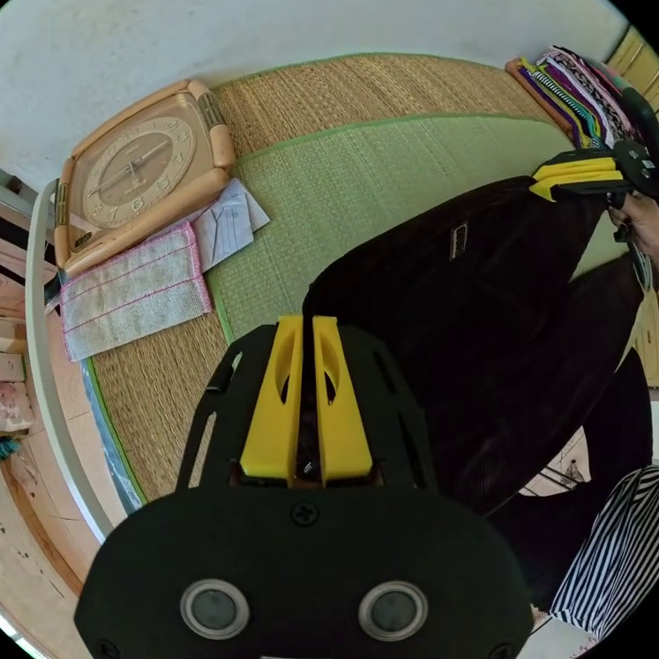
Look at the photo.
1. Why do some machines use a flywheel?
A flywheel stores rotational energy and helps keep the machine's speed steady.
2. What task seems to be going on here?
Handling or folding a dark garment
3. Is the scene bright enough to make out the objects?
Yes, the scene is well lit and the objects are easy to make out.
4. Can you tell me which is farther away, the point at (x=455, y=354) or the point at (x=204, y=197)?
The point at (x=455, y=354) lies farther out.
5. Looking at this photo, what's the depth of the woven mat at pixel (x=372, y=169)?
Around 38.7 cm.
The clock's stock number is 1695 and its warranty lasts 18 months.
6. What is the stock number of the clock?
1695
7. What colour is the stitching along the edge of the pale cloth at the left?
The stitching along its edge is pink.
